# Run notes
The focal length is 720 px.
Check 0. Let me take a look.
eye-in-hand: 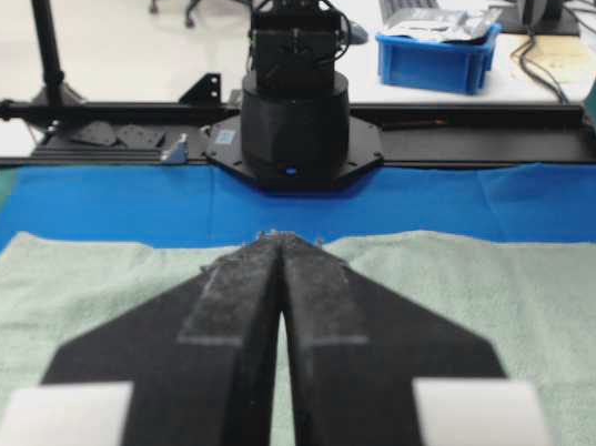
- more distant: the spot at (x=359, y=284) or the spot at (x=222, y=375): spot at (x=359, y=284)
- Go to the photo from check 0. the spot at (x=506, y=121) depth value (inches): 30.3
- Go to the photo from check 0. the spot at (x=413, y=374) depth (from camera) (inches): 3.2
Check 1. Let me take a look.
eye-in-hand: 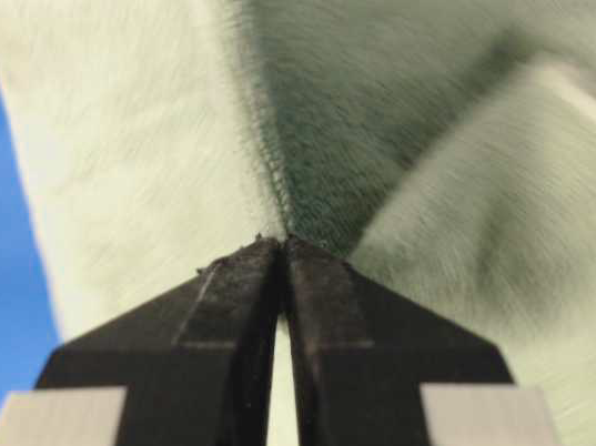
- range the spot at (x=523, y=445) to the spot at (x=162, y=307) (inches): 2.1
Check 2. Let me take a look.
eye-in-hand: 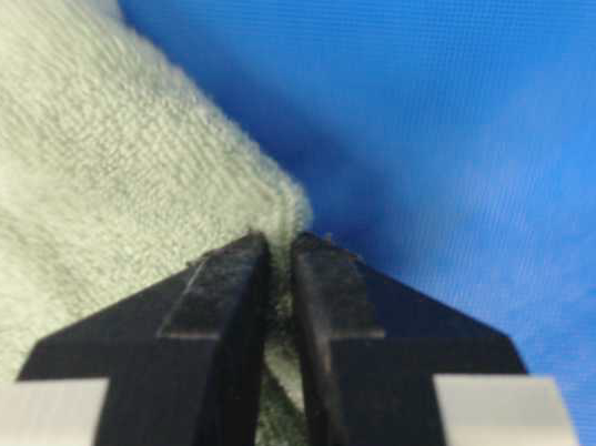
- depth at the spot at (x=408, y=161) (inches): 7.0
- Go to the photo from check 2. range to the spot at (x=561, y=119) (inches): 7.0
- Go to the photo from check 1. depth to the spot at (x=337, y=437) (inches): 3.1
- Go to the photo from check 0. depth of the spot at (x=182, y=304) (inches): 4.1
